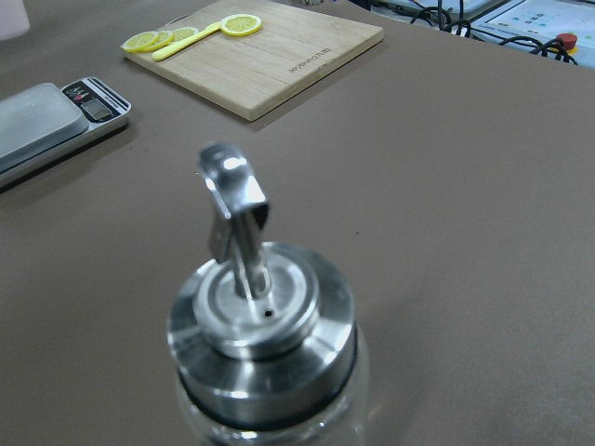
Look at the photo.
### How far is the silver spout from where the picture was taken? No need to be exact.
14cm.

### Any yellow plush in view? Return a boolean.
False

